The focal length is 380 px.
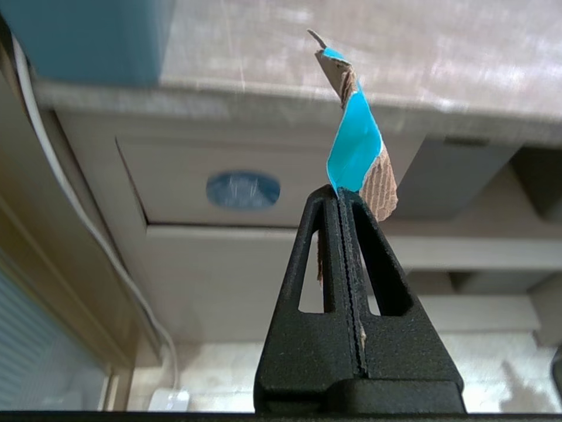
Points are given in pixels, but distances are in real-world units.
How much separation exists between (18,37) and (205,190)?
278 mm

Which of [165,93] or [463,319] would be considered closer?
[165,93]

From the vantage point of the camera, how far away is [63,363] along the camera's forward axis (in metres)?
0.631

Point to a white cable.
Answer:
[78,204]

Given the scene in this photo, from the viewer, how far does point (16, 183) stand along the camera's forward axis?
395 mm

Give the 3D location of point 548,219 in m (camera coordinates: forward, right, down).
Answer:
(0.826, 0.612, 0.019)

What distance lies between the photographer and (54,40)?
278mm

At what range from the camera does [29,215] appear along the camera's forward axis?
17.23 inches

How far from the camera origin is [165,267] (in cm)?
69.5

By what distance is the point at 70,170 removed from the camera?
1.447 ft

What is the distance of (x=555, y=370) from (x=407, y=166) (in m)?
1.052

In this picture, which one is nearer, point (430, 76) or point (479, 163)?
point (430, 76)

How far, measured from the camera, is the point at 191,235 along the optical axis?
1.987ft

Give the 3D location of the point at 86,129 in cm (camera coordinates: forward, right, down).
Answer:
(41.0, -20.4, -8.6)

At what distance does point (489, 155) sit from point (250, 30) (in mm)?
448

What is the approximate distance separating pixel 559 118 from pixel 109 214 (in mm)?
564

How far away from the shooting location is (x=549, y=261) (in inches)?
30.60

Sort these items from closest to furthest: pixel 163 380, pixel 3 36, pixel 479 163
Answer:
pixel 3 36, pixel 479 163, pixel 163 380
